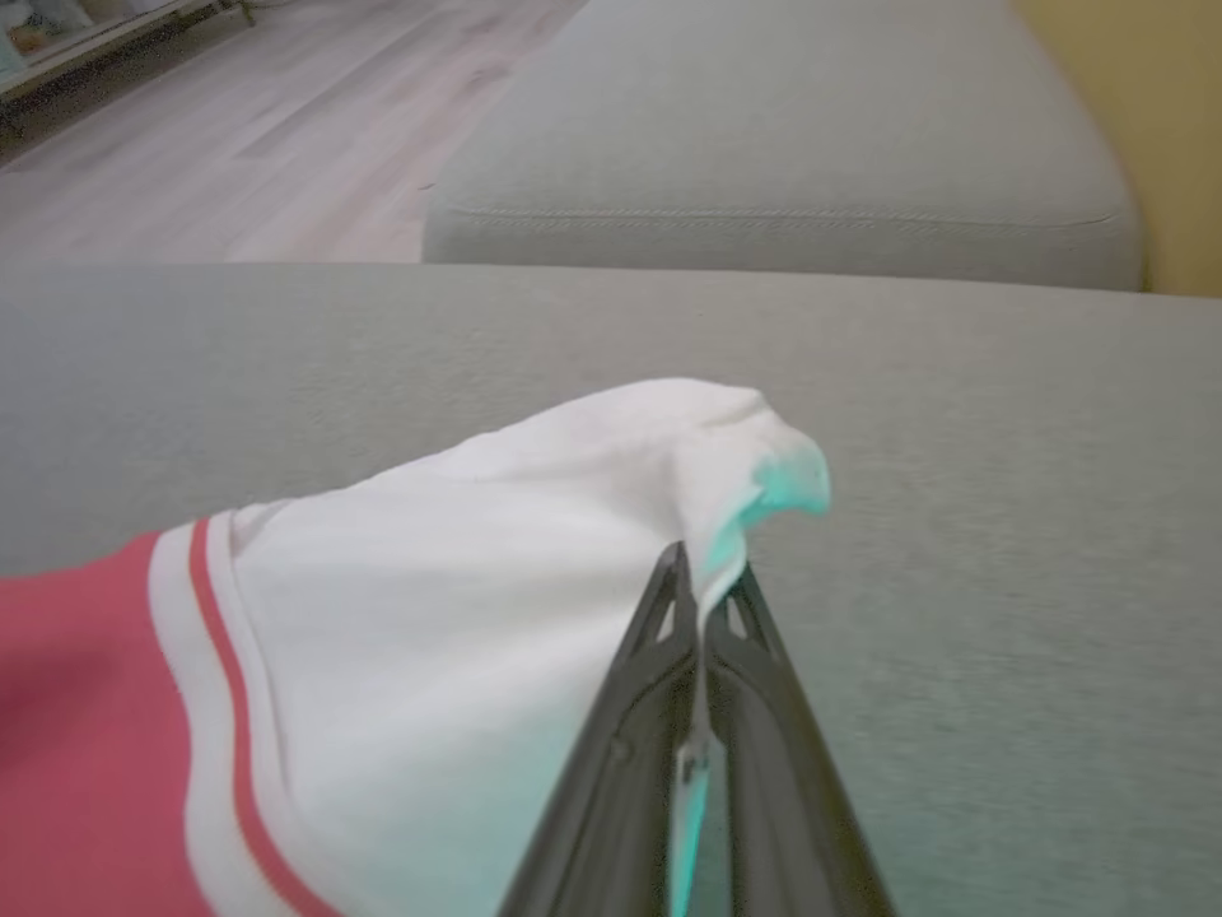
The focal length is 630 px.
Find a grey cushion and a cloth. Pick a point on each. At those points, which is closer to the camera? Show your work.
Grey cushion: at (746, 135), depth: about 46.4 cm
Cloth: at (237, 721), depth: about 13.9 cm
Depths: 13.9 < 46.4
Answer: cloth
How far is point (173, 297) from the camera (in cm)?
34.0
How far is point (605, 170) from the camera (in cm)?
46.4
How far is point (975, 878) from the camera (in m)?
0.144
